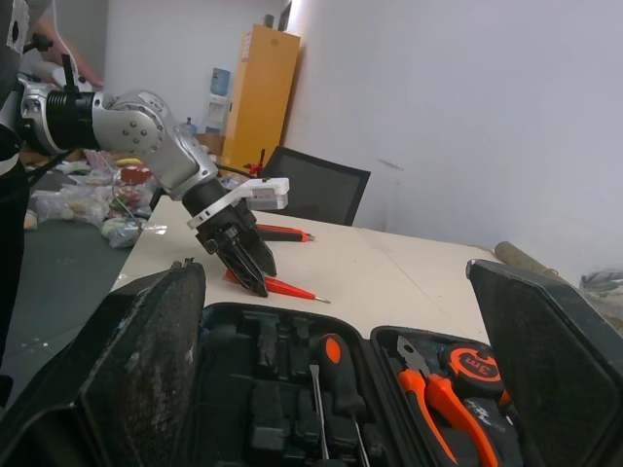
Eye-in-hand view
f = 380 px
Input: Is point (287, 429) or point (519, 251) the nearer one? Use a full sentence.
Output: In the comparison between point (287, 429) and point (519, 251), the closer to the camera is point (287, 429).
Input: please estimate depth for point (340, 312)
In cm, please. Use a full sentence.
Output: Point (340, 312) is at a depth of 42.8 centimeters.
Input: Now find how far point (494, 422) is from point (419, 403). In cm, please. Use a full sentence.
Output: Point (494, 422) lies at a distance from point (419, 403) of about 5.9 centimeters.
Input: Compute the norm of the vector from point (340, 312) to point (255, 444). In cm, please. Use a full sentence.
Output: The vector from point (340, 312) to point (255, 444) has a length of 22.1 centimeters.
Input: Which has the larger depth value, point (419, 403) or point (255, 444)? Use a full sentence.
Output: Between point (419, 403) and point (255, 444), the object deeper in the scene is point (419, 403).
Input: Straight-line distance, point (372, 407) to point (519, 251)? In cm, please. Use a full sentence.
Output: The segment joining point (372, 407) and point (519, 251) has a length of 63.3 centimeters.
